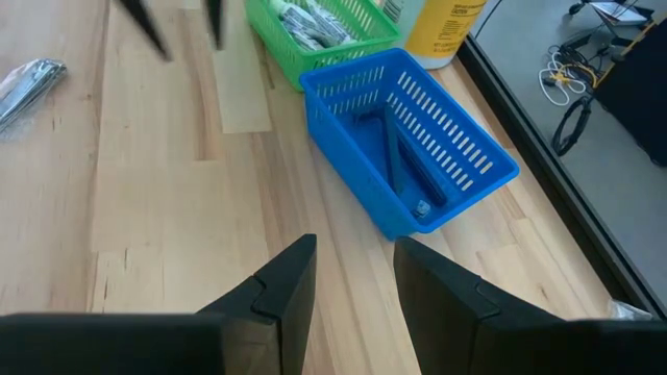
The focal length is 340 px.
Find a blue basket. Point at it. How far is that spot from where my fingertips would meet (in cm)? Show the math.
Where the fingertips would meet: pixel (363, 247), depth: about 10.9 cm
Blue basket: pixel (380, 79), depth: about 31.5 cm
Forward = object depth - fingertip depth = 31.5 - 10.9 = 20.6 cm
Right of the fingertips: about 3.6 cm
Down from the fingertips: about -12.1 cm
Straight-line distance = sqrt(forward^2 + right^2 + down^2) = sqrt(20.6^2 + 3.6^2 + (-12.1)^2) = 24.2 cm
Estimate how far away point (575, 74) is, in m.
2.017
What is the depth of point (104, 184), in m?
0.240
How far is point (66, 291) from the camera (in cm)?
20.0
